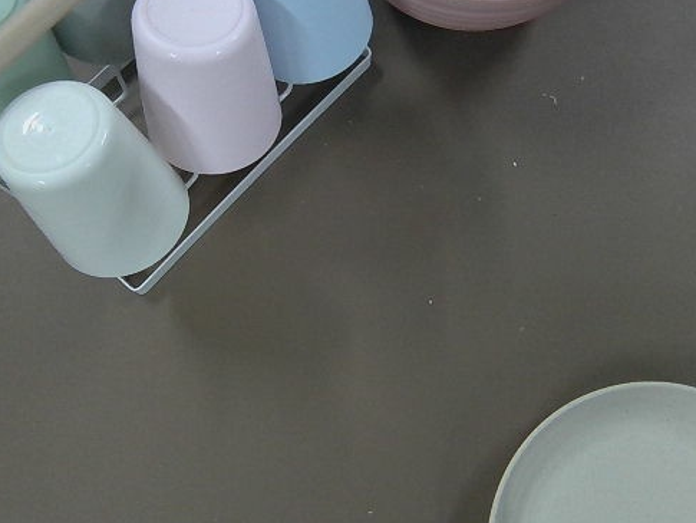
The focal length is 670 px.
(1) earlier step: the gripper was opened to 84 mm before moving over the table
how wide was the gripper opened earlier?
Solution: 84 mm
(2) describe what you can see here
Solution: several pastel cups sit upside down on a pale wire rack at the top left of a dark grey-brown surface. a pale round dish is partly in view at the bottom right, and the edge of a pink rounded item shows at the top. the surface between them is mostly empty apart from a few tiny white specks.
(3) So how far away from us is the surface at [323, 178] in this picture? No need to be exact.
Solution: Estimated at 45 centimeters.
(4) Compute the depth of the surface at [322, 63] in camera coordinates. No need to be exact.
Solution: Looks like 36 centimeters.
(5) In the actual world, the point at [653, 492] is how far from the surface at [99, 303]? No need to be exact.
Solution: Just about 36 centimeters.
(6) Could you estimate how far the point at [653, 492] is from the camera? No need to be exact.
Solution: Estimated at 41 centimeters.
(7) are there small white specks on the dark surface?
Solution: yes, a few
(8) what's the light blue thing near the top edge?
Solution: it's a cup turned upside down on the rack.
